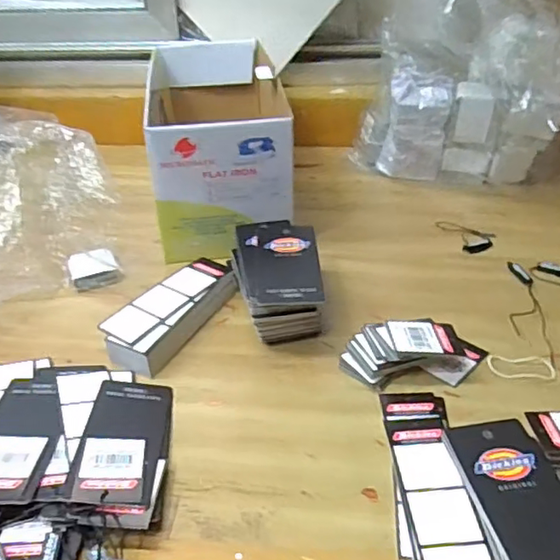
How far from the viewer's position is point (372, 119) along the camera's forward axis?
692mm

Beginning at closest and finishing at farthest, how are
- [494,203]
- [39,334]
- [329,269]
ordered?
[39,334]
[329,269]
[494,203]

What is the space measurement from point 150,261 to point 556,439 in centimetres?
38.0

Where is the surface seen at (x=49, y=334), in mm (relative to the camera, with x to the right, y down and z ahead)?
(-190, 45, 480)

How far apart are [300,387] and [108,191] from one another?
24.2cm

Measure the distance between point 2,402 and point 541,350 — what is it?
39.0 centimetres

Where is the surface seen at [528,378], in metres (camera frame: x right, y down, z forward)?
(0.179, 0.071, 0.418)

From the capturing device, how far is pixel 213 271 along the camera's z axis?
0.502m

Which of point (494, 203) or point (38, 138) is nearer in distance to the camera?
point (38, 138)

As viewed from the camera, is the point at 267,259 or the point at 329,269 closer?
the point at 267,259

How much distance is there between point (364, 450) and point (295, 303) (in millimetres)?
117

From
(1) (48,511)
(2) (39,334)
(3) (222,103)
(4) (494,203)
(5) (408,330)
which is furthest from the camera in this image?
(3) (222,103)

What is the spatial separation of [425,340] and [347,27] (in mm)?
498

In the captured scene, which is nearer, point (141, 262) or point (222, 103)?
point (141, 262)

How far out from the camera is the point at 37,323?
491mm

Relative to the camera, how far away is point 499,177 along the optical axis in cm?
66.7

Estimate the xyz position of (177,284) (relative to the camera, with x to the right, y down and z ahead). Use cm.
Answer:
(-8.5, 0.4, 48.4)

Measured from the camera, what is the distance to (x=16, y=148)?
0.482 metres

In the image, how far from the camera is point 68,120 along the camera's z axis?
0.764 m

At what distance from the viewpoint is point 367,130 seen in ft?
2.311

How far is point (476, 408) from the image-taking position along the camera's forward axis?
39.8 cm

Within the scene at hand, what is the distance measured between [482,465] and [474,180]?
1.368 ft

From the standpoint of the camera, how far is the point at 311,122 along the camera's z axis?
2.517 ft
